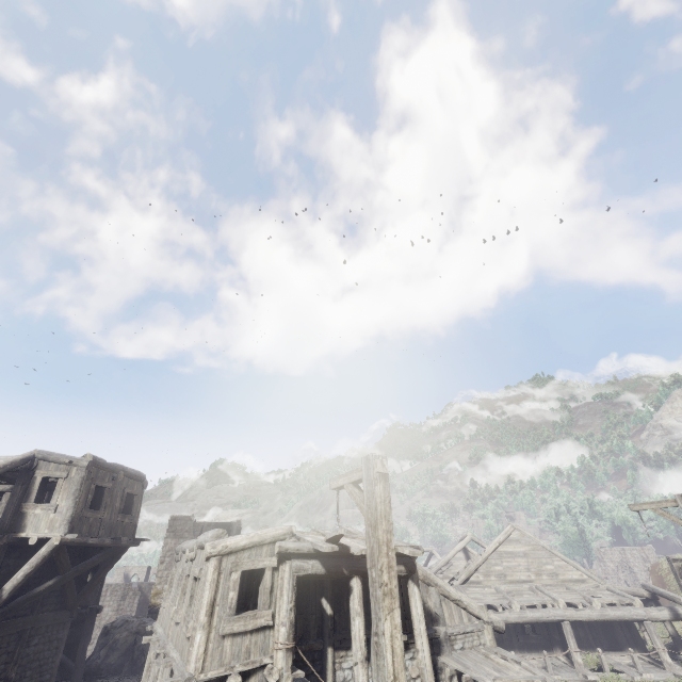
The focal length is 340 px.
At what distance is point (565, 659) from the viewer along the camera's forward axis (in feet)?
56.3

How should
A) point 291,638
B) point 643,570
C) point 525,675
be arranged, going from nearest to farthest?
point 291,638 < point 525,675 < point 643,570

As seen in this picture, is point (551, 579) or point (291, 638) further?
point (551, 579)

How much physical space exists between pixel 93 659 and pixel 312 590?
1616 centimetres

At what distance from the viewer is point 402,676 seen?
3.88m

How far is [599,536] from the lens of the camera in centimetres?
5531

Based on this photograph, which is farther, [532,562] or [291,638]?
[532,562]

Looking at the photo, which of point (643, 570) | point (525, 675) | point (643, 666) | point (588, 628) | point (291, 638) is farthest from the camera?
point (643, 570)

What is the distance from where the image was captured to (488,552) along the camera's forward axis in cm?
2058

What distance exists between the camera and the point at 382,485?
4.93 m

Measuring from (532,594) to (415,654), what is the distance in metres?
10.3

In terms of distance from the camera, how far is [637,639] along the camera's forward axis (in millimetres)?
18047

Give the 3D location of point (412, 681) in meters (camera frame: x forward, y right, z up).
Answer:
(11.84, 2.50, -11.83)

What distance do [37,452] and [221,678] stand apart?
12.1m

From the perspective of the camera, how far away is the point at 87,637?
1658 cm

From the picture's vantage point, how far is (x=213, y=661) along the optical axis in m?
8.25

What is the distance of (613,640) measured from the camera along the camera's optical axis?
1972 cm

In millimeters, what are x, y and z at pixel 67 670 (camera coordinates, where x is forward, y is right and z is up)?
(16031, -12850, -15505)

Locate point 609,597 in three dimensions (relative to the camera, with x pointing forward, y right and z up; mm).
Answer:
(18172, 14282, -13657)

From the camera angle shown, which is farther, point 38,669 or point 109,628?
point 109,628

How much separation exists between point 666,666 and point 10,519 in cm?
2921

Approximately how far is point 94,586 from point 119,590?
101ft

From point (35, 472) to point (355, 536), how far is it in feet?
43.1
